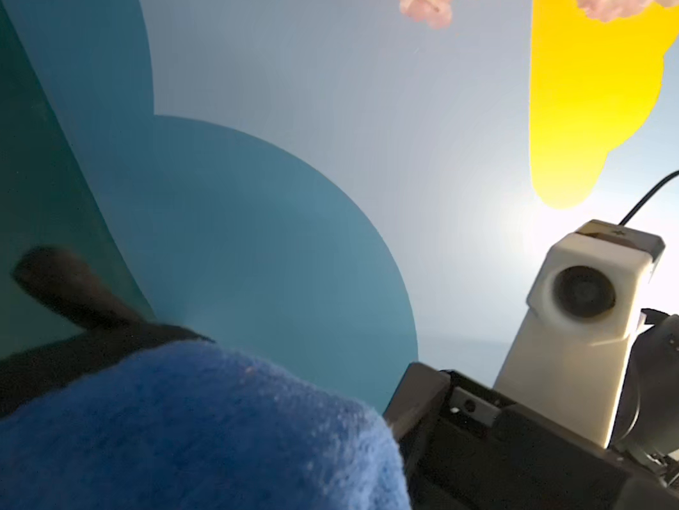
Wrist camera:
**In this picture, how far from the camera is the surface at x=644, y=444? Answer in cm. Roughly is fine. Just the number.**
22

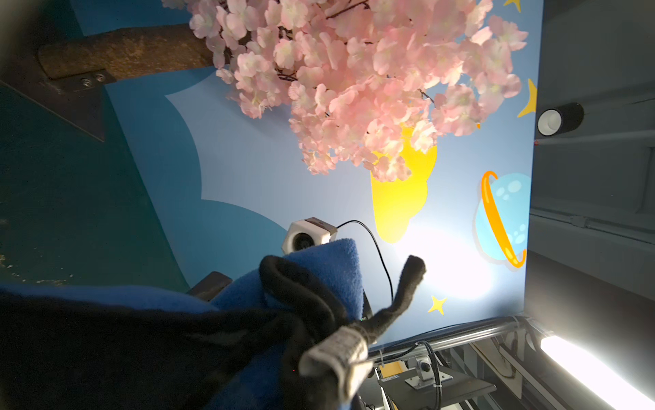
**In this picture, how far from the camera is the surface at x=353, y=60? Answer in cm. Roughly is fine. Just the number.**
29

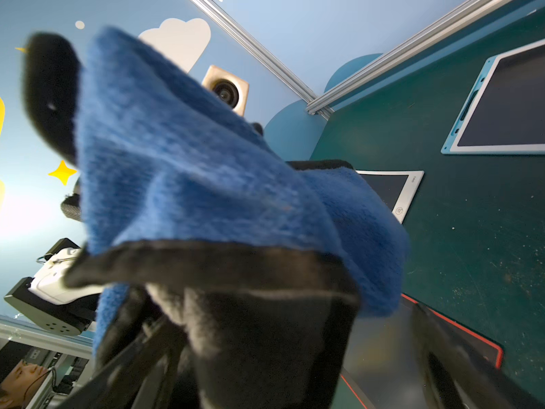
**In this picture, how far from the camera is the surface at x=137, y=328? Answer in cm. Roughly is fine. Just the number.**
8

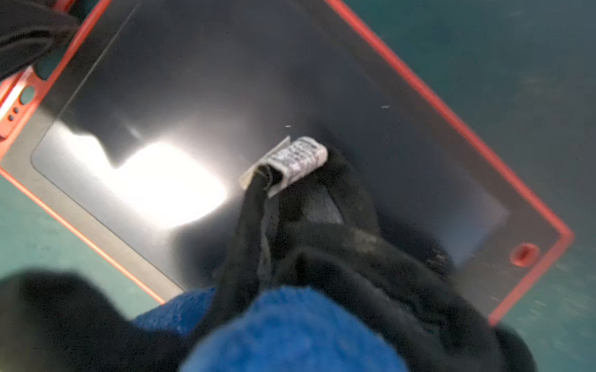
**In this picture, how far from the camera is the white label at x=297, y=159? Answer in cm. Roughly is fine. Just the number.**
13

